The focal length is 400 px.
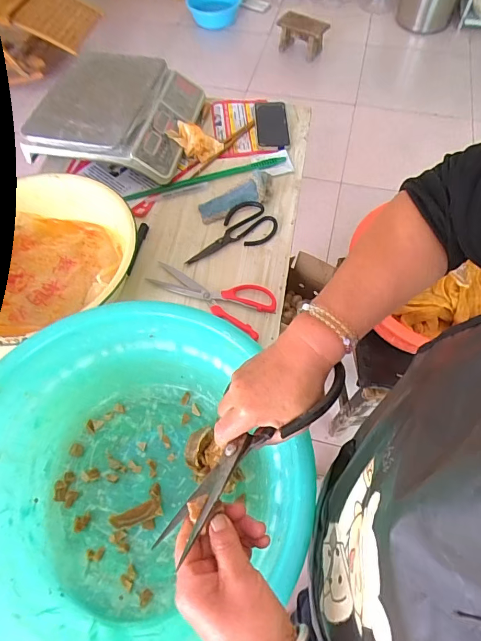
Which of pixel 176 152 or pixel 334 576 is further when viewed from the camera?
pixel 176 152

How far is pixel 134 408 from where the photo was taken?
2.100 ft

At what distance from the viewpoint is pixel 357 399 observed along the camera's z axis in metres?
1.02

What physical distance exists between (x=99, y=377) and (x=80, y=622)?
0.30 m

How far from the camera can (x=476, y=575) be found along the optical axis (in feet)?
0.54

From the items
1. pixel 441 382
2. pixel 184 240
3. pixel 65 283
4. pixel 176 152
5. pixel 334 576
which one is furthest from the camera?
pixel 176 152

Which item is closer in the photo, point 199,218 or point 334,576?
point 334,576

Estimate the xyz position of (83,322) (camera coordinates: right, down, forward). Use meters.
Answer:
(-0.208, 0.003, 0.530)

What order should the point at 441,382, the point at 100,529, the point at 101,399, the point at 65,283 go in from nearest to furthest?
the point at 441,382, the point at 100,529, the point at 101,399, the point at 65,283

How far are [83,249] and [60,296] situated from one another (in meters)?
0.11

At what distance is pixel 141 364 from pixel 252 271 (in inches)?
10.59

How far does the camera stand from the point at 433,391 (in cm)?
24.2

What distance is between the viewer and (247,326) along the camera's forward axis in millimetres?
687

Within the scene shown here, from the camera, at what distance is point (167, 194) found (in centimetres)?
85.5

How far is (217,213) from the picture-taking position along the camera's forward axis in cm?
82.4

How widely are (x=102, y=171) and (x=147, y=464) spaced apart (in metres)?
0.64

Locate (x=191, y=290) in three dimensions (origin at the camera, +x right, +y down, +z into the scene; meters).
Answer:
(-0.091, -0.056, 0.739)

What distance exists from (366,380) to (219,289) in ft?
1.47

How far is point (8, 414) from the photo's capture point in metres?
0.52

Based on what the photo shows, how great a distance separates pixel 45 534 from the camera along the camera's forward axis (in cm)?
54.8

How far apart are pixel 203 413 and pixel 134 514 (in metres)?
0.17

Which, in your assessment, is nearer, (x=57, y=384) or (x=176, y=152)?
(x=57, y=384)

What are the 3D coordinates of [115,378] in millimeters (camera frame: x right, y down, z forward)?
(-195, 90, 622)
